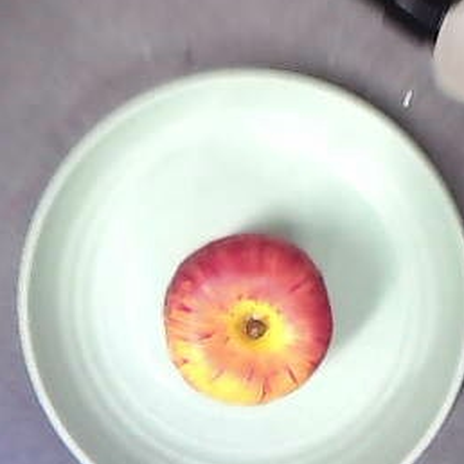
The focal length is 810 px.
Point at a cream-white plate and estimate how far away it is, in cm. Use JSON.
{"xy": [222, 153], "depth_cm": 38.4}
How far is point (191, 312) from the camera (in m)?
0.311
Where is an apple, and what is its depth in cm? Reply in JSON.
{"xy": [245, 299], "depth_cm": 31.3}
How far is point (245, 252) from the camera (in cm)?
31.5
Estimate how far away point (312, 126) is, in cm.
37.6
